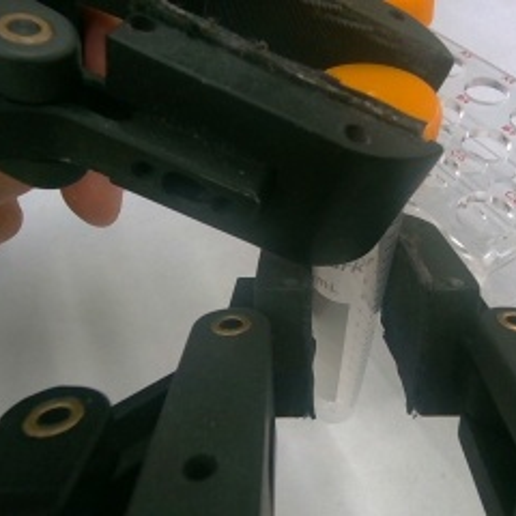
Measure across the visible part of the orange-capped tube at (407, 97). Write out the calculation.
Actual span ≈ 1.8 cm
Endpoints: (356, 64), (441, 120)
Span in the image = sqrt((441 - 356)^2 + (120 - 64)^2) = 102 px
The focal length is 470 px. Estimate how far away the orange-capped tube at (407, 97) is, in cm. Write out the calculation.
Depth = focal length * actual span / span in the image = 470 * 1.8 / 102 = 8.3 cm
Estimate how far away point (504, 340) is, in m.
0.070
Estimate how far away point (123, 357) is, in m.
0.195
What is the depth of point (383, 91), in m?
0.076
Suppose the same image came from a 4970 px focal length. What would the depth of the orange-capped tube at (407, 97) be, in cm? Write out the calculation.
Depth = focal length * actual span / span in the image = 4970 * 1.8 / 102 = 87.7 cm
